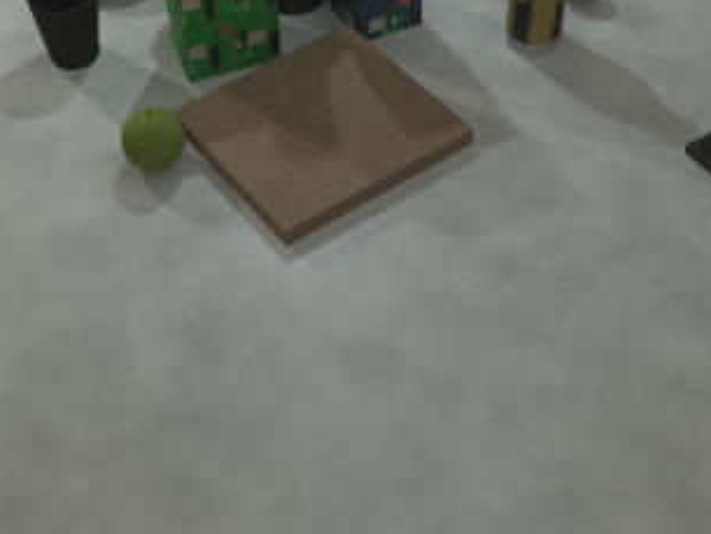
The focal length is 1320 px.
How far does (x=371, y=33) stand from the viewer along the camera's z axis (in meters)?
1.34

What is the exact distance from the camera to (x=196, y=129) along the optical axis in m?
1.24

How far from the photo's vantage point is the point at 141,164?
1.20 metres

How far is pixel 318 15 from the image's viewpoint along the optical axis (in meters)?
1.38

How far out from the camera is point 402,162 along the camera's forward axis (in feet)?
3.96

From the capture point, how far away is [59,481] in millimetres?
1018

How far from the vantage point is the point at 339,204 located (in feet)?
3.86

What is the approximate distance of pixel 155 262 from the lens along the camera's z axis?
1159mm
